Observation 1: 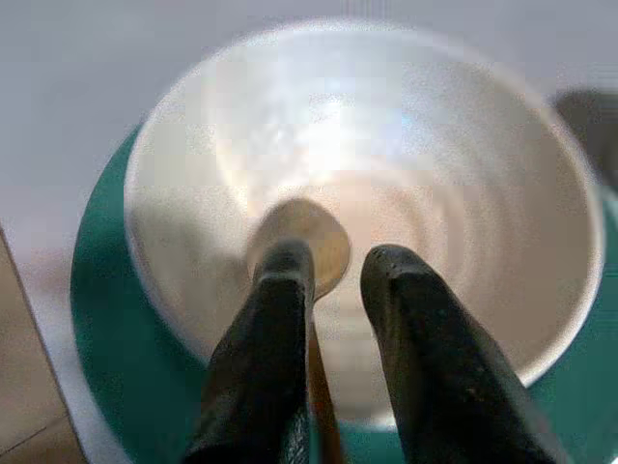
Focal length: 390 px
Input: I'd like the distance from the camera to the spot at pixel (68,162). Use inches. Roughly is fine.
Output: 7
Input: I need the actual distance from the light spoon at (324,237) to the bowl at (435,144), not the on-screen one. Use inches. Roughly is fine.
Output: 2
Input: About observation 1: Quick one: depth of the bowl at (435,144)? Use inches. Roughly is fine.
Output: 6
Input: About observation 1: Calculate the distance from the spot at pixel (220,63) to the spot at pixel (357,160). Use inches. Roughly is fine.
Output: 3
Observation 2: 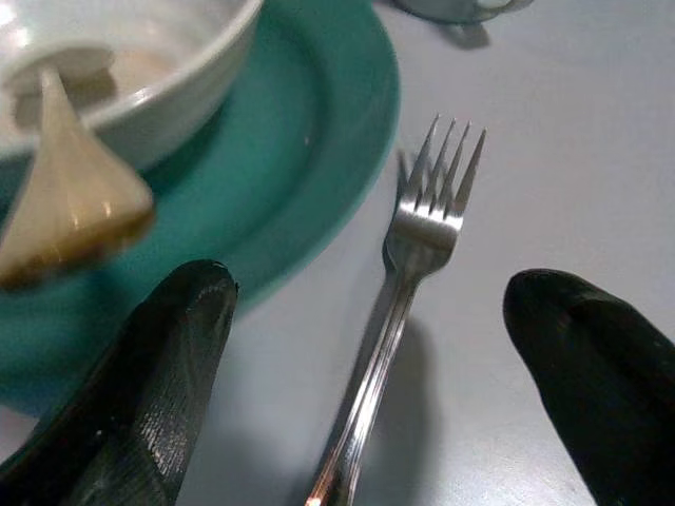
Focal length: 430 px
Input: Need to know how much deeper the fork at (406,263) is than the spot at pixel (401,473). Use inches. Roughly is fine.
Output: 1
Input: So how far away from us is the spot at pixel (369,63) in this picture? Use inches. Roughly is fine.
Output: 6
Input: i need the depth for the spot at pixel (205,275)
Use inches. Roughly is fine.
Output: 3
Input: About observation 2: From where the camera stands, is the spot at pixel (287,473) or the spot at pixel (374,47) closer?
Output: spot at pixel (287,473)
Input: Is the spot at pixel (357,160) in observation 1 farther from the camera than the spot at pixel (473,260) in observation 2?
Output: yes
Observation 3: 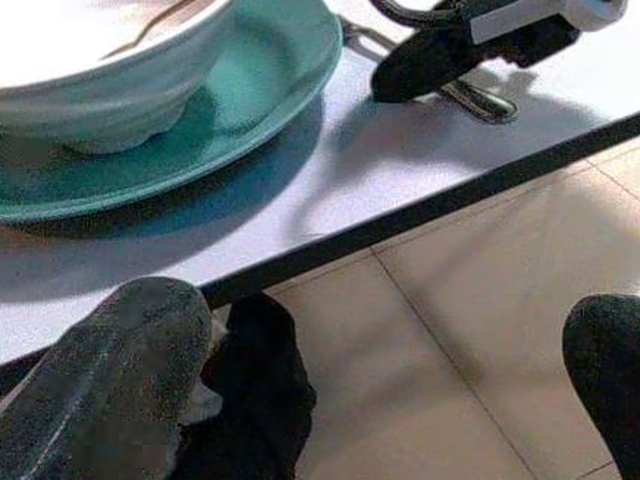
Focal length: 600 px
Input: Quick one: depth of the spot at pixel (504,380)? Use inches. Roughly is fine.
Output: 36
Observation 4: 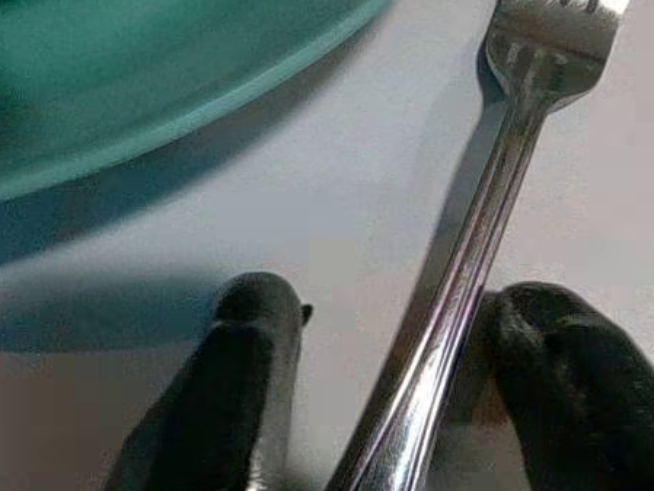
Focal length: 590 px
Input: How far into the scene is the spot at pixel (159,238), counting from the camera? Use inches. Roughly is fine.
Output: 4
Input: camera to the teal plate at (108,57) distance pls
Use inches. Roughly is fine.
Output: 4
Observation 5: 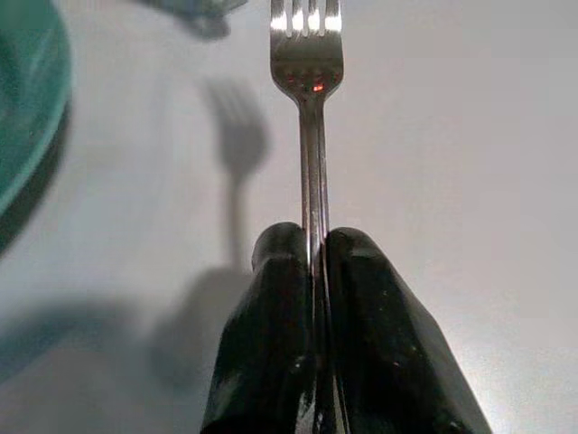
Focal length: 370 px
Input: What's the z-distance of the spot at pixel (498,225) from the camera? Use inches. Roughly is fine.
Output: 6
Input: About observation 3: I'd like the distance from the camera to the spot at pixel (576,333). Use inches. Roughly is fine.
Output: 4
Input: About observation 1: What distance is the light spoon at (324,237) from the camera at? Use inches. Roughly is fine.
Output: 7
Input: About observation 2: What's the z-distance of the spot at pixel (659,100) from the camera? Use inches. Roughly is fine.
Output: 7
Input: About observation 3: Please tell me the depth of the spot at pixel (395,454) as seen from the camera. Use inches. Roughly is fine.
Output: 34
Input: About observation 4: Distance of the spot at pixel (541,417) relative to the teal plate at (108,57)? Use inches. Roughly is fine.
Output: 4
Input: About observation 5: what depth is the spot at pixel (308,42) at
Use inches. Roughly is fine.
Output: 5
